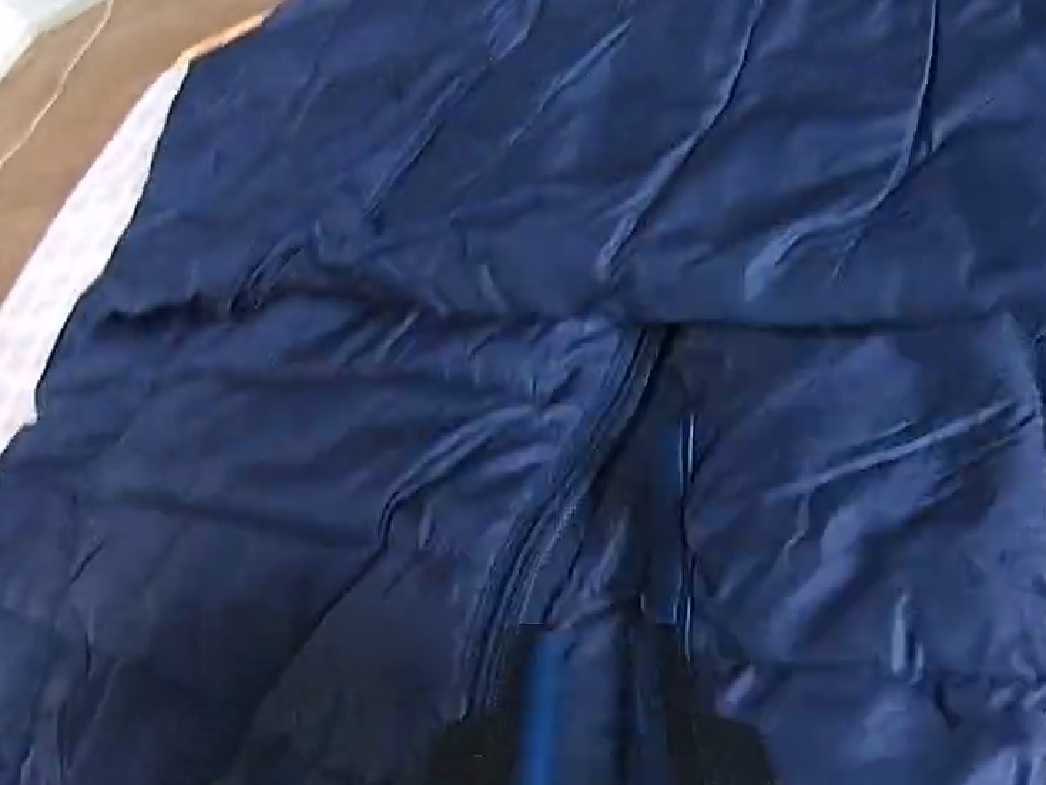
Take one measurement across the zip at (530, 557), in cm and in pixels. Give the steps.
Physical size: about 9.2 cm
Endpoints: (467, 685), (643, 331)
Size in pixels = sqrt((643 - 467)^2 + (685 - 331)^2) = 395 px
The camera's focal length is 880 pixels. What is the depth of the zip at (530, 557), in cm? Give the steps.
Distance from the camera = focal length * physical size / size in pixels = 880 * 9.2 / 395 = 20.5 cm
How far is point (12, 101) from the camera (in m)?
1.901
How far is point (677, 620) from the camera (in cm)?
16.5
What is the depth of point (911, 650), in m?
0.143
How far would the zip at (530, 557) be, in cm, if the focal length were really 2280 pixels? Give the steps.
Distance from the camera = focal length * physical size / size in pixels = 2280 * 9.2 / 395 = 53.1 cm
